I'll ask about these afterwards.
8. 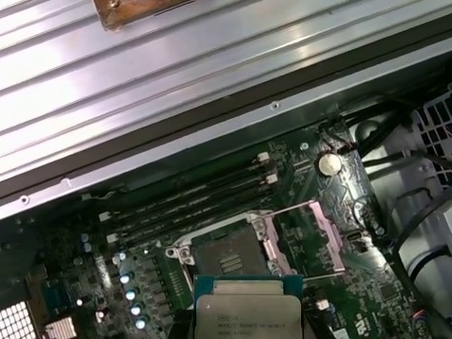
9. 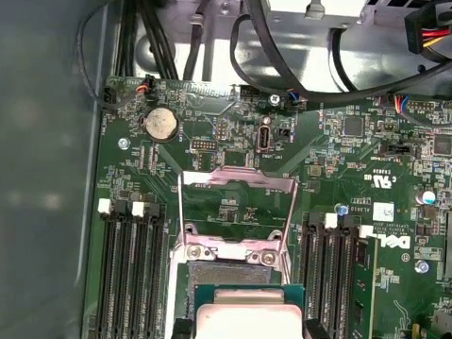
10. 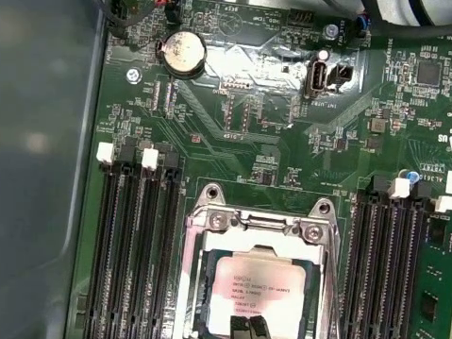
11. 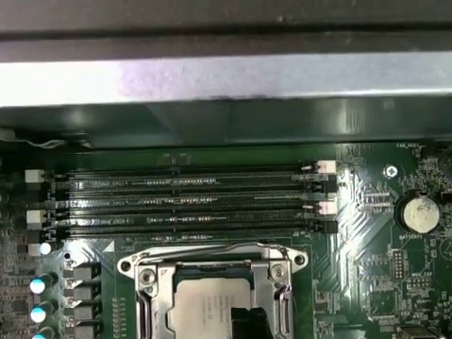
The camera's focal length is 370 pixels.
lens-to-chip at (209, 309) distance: 19.3 cm
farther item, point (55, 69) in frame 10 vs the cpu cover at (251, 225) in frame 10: The cpu cover at (251, 225) in frame 10
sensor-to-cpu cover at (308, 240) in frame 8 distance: 33.2 cm
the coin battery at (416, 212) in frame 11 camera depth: 19.9 cm
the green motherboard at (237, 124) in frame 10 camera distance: 18.6 cm
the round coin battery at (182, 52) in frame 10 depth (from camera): 18.1 cm
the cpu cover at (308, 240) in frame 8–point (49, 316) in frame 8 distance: 23.2 cm
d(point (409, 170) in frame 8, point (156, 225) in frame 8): 24.1 cm
